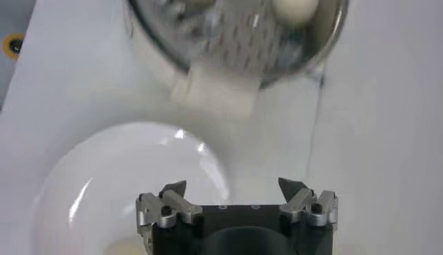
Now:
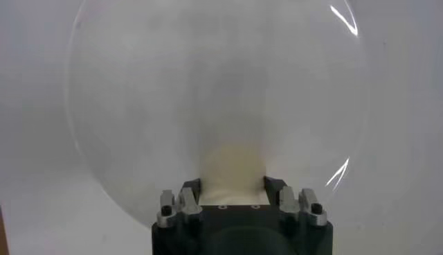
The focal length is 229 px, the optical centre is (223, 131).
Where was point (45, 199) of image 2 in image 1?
out of view
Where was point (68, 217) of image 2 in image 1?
out of view
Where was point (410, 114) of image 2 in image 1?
hidden
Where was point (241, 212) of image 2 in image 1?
on the gripper
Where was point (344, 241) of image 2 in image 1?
out of view
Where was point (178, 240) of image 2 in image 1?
on the gripper
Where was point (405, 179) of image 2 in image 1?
out of view
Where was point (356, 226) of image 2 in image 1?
out of view
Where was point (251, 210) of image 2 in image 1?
on the gripper
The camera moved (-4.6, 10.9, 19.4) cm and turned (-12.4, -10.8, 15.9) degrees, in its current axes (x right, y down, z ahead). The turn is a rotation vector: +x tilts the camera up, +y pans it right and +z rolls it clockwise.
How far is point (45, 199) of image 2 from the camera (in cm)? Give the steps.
In image 1: out of view, so can't triangulate
Depth ≈ 21.3 cm
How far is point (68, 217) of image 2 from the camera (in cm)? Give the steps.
In image 1: out of view, so can't triangulate
Depth ≈ 21.9 cm
